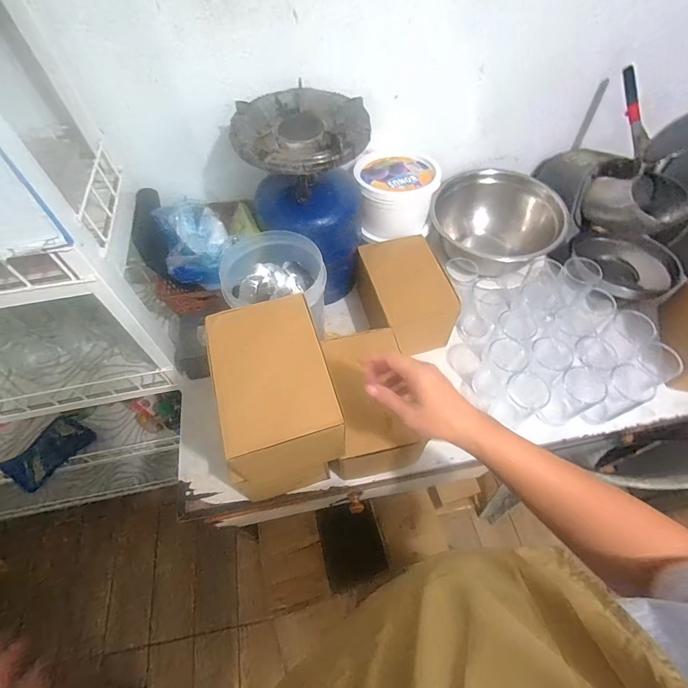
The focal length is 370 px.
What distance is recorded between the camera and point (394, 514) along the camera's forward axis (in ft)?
3.101

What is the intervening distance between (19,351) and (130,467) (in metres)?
0.713

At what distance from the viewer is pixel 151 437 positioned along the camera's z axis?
41.02 inches

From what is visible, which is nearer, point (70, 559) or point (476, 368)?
point (476, 368)

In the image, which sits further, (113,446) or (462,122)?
(113,446)

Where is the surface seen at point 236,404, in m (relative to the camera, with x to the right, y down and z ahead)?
(-0.127, 0.071, 0.437)

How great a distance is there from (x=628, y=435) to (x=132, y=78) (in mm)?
1116

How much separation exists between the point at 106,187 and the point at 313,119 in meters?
0.348

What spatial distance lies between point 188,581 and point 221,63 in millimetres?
1474

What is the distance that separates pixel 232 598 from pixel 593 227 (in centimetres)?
149.7

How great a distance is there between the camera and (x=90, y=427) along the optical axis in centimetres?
104.1

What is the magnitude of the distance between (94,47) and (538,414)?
954 mm

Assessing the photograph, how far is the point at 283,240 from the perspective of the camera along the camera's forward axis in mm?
638

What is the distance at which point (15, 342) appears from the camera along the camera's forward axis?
78.1cm

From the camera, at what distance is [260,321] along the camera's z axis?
505 millimetres

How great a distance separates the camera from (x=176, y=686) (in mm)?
1119

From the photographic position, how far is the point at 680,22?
79.3 cm

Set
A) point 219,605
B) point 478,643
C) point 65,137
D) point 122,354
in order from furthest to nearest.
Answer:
point 219,605, point 122,354, point 65,137, point 478,643

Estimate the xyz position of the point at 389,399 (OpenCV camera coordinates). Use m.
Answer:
(0.050, 0.061, 0.406)

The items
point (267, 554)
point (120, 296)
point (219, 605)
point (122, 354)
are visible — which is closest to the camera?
point (120, 296)

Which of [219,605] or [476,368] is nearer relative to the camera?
[476,368]

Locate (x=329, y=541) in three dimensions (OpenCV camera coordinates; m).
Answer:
(-0.037, 0.507, 0.949)

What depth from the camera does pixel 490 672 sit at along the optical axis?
0.641 ft
